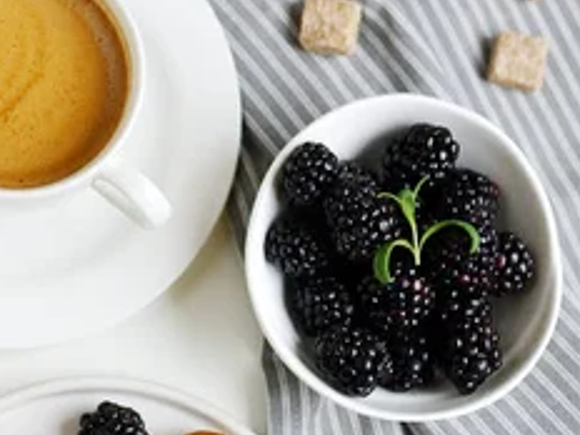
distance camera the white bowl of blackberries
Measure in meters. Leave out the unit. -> 0.876
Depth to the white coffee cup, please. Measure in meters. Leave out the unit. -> 0.862
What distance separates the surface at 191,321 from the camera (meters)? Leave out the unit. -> 0.923
